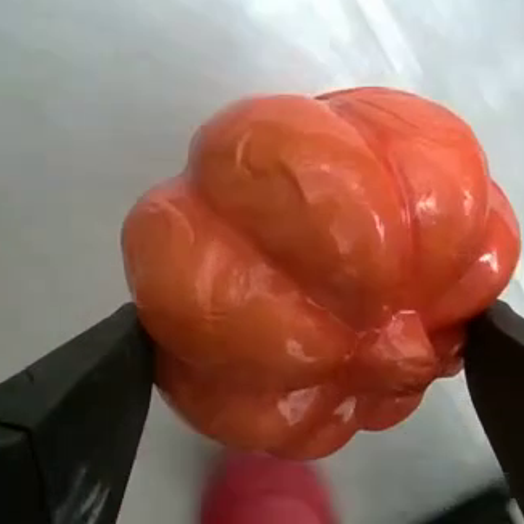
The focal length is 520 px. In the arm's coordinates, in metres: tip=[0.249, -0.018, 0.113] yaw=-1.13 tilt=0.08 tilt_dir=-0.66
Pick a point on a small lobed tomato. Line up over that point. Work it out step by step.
Small lobed tomato: pixel (320, 267)
Where the gripper would land: (308, 327)
Offset right in the picture ≈ -0.002 m
Offset up in the picture ≈ 0.022 m
Picture right, in the arm's axes = (cos(yaw), sin(yaw)) = (cos(-1.13), sin(-1.13)) = (0.427, -0.904)
Picture up, in the arm's axes = (-sin(yaw), cos(yaw)) = (0.904, 0.427)
Move = offset right · picture right + offset up · picture up = -0.002 · (0.427, -0.904) + 0.022 · (0.904, 0.427) = (0.019, 0.011) m
New position = tip + move = (0.249, -0.018) + (0.019, 0.011) = (0.268, -0.007) m
Distance to move = √(0.019² + 0.011²) = 0.022 m
Already lined up (within 0.02 m)? 0.022 ≥ 0.02, so no
